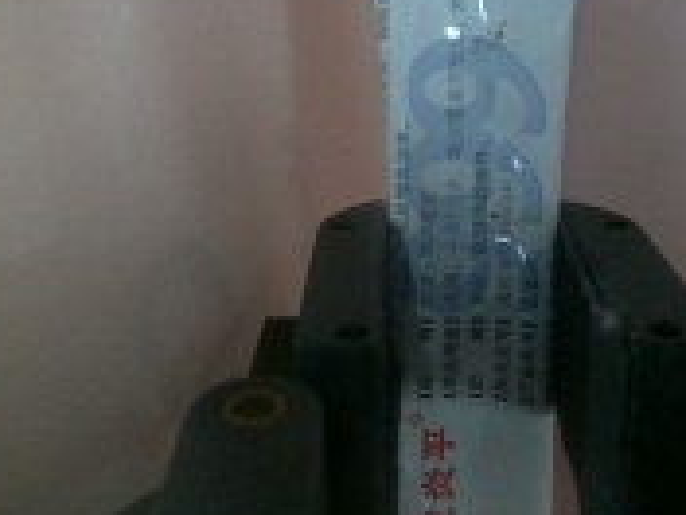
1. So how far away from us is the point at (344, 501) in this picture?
3 inches
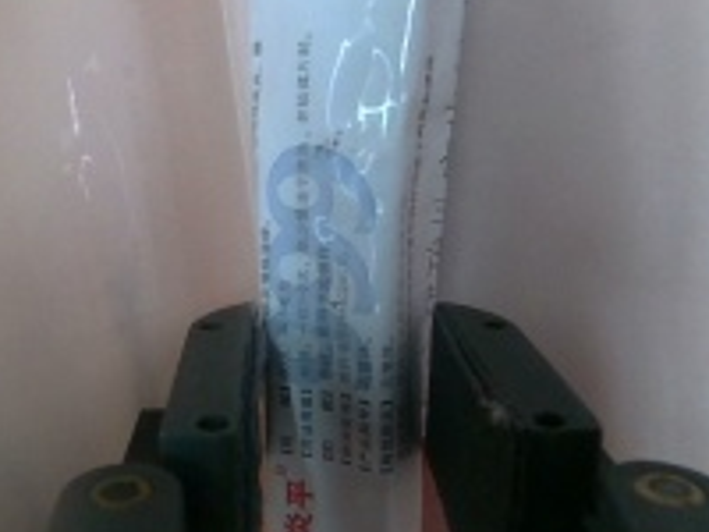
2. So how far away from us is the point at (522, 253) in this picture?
4 inches
